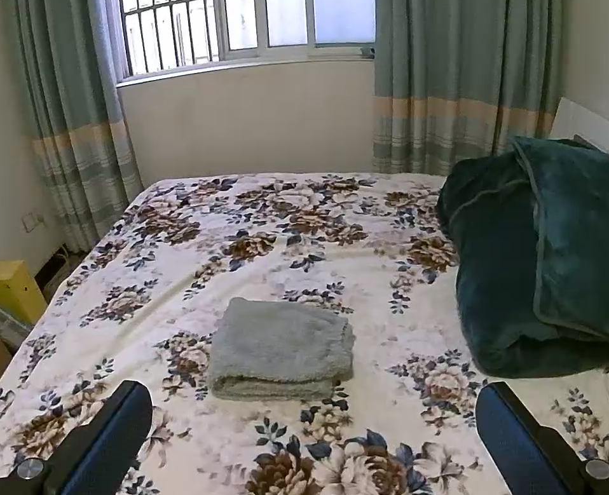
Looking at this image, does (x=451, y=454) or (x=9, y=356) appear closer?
(x=451, y=454)

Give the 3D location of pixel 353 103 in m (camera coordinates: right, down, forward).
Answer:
(0.220, -0.669, 1.719)

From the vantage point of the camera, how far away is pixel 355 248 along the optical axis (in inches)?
46.73

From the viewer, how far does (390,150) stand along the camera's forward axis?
1722 mm

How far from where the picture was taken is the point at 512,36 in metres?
1.36

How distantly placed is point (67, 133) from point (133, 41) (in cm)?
61.3

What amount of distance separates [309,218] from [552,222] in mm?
795

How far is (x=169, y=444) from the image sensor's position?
0.67 metres

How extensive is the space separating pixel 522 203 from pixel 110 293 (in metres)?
1.19

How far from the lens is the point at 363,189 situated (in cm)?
151.0

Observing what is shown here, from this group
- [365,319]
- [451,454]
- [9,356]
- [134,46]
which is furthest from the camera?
[134,46]

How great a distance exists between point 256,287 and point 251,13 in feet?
4.67

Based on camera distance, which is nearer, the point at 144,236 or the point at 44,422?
the point at 44,422

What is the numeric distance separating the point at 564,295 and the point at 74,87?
2127 mm

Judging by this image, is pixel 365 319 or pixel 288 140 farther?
pixel 288 140

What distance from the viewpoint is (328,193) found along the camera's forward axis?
1500 mm

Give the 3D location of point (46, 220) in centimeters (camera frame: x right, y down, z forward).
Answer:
(-157.2, -18.7, 201.8)

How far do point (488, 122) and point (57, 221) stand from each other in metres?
2.48

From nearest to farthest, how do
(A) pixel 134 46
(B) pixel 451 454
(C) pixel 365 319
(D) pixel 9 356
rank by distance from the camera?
(B) pixel 451 454 < (C) pixel 365 319 < (D) pixel 9 356 < (A) pixel 134 46

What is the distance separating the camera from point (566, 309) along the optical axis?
2.116 ft

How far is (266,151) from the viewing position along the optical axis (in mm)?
1876

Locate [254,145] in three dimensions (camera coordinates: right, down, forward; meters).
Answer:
(-0.244, -0.501, 1.864)

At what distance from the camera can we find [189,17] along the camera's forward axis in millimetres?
1721
